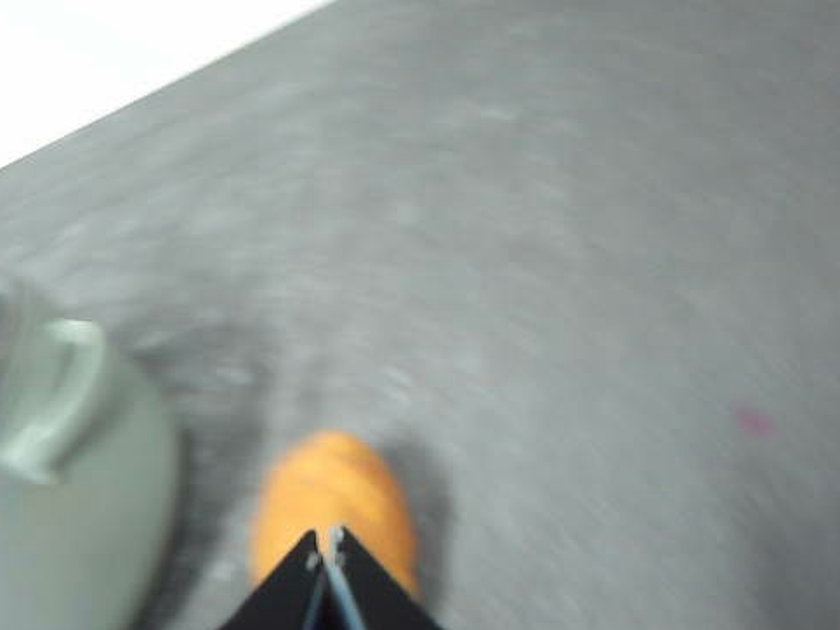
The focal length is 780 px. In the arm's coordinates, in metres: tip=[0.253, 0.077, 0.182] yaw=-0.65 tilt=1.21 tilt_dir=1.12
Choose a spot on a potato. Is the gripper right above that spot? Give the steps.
Potato: at (332, 500)
Spot straight below the gripper: below the image
Offset right in the image: about -0.056 m
Offset up in the image: about 0.108 m
Image right, in the arm's axes = (cos(yaw), sin(yaw)) = (cos(-0.65), sin(-0.65)) = (0.796, -0.605)
Image up, in the arm's axes = (-sin(yaw), cos(yaw)) = (0.605, 0.796)
Move = offset right * image right + offset up * image up = -0.056 * (0.796, -0.605) + 0.108 * (0.605, 0.796) = (0.021, 0.120) m
Target = tip + move = (0.253, 0.077) + (0.021, 0.120) = (0.274, 0.197) m
Distance to move = sqrt(0.021^2 + 0.120^2) = 0.122 m
Lined up (within 0.02 m)? 0.122 >= 0.02, so no
